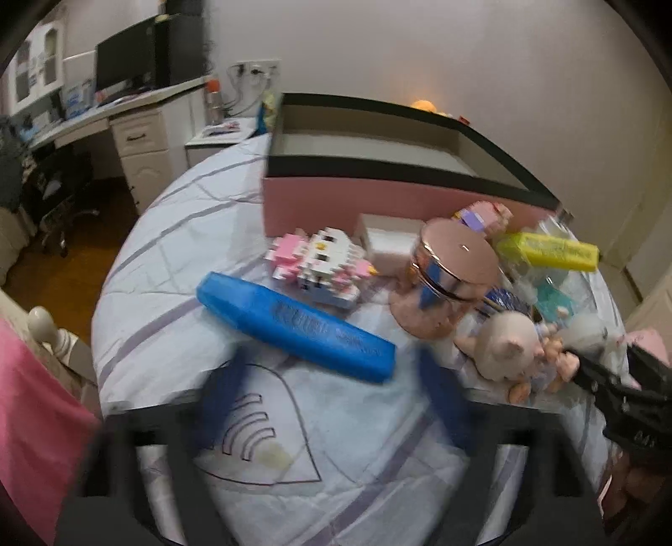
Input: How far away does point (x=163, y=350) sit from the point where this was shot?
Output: 10.6 cm
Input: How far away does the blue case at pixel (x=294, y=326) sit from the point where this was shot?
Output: 10.9 cm
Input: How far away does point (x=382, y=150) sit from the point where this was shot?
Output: 29.7 cm
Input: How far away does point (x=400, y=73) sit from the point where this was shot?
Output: 97.9 cm
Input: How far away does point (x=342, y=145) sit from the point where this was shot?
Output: 29.2 cm
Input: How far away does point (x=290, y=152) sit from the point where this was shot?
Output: 26.2 cm
